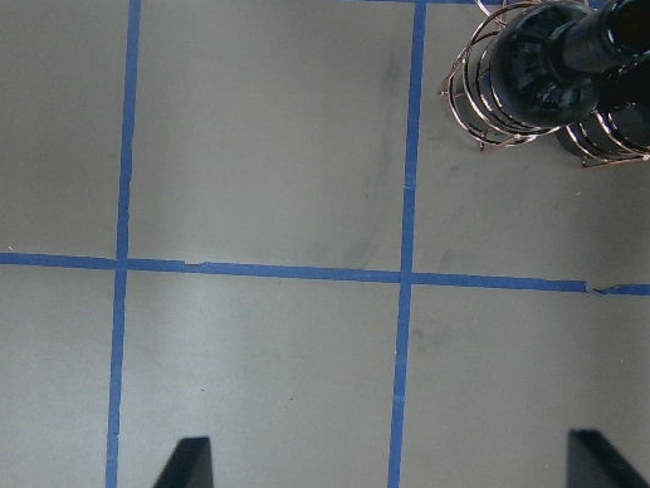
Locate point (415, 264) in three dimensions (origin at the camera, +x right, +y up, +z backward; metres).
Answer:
(0.077, -0.018, -0.494)

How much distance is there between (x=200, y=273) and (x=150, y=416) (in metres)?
0.132

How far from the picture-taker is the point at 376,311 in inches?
19.61

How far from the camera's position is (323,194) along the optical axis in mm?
495

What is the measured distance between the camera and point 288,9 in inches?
19.24

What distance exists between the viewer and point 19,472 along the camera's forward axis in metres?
0.522

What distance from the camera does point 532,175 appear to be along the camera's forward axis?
485mm

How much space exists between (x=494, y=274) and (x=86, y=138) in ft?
1.209

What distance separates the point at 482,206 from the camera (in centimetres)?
48.9

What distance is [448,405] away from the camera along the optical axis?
0.499 metres

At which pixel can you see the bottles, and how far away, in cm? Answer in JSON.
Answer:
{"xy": [553, 55], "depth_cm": 29.6}

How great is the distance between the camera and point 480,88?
396 mm

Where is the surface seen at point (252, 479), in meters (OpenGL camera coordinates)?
(-0.063, -0.204, -0.512)

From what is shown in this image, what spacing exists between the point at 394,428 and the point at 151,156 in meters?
0.313

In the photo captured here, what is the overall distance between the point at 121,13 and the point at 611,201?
1.466 feet
